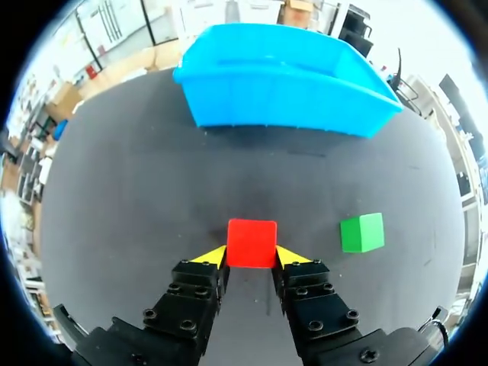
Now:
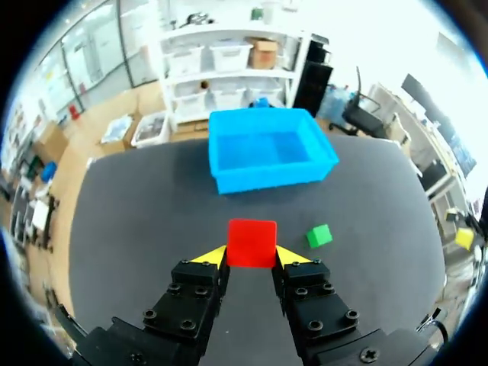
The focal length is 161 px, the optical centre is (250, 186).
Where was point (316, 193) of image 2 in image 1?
[360, 156]
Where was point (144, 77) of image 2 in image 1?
[168, 36]
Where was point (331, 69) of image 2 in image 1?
[371, 44]
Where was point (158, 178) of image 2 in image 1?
[126, 110]
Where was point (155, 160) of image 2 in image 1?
[133, 91]
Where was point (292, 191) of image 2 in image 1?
[324, 143]
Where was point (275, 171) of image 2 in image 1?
[299, 91]
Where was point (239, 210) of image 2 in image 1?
[223, 157]
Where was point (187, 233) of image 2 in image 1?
[133, 188]
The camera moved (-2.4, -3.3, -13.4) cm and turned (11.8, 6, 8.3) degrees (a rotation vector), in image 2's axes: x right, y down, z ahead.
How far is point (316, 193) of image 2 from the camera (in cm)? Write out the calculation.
In image 1: (360, 156)
Lens distortion: too large to triangulate
Estimated depth: about 31.2 cm
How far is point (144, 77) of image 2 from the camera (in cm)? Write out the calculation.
In image 1: (168, 36)
Lens distortion: too large to triangulate
Estimated depth: about 208.5 cm
